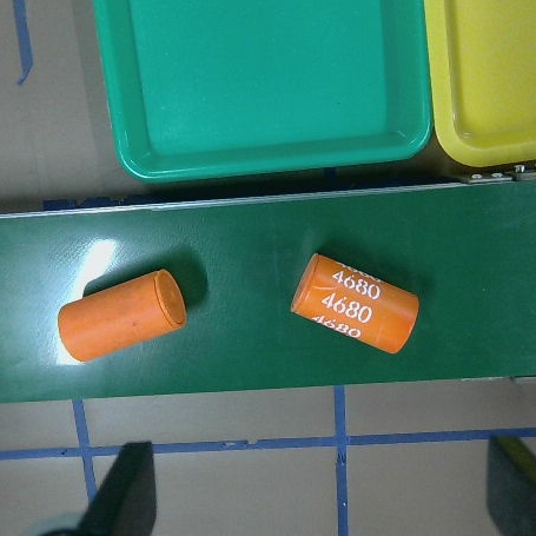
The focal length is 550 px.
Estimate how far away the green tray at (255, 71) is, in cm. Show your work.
Actual size: about 24.8 cm
Opposite edges: (105, 78), (426, 53)
Size in the image = sqrt((426 - 105)^2 + (78 - 53)^2) = 322 px
Depth = focal length * actual size / size in the image = 550 * 24.8 / 322 = 42.4 cm
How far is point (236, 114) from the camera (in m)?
0.450
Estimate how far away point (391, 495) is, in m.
0.528
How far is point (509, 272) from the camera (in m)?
0.406
